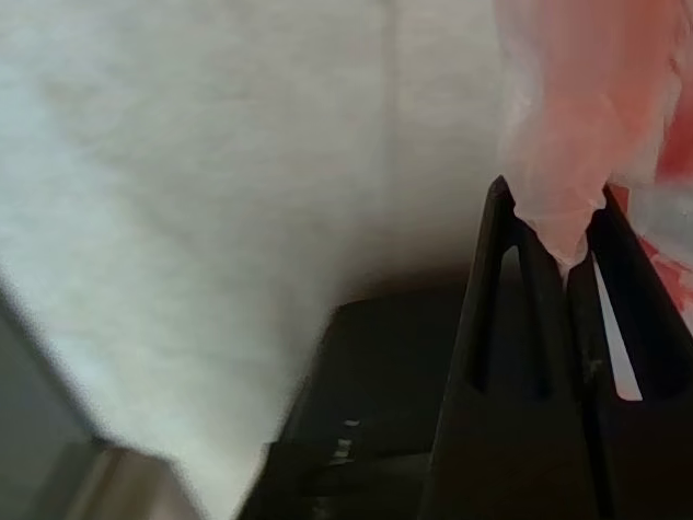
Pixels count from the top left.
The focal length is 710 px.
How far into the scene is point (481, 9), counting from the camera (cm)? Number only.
38.5
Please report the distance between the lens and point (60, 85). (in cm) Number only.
51.6
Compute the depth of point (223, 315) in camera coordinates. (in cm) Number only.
67.7
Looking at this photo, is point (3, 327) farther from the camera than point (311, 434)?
yes
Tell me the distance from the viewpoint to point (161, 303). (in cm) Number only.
68.6
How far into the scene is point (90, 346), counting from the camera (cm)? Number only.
77.8
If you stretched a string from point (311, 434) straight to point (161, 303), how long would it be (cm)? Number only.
30.4
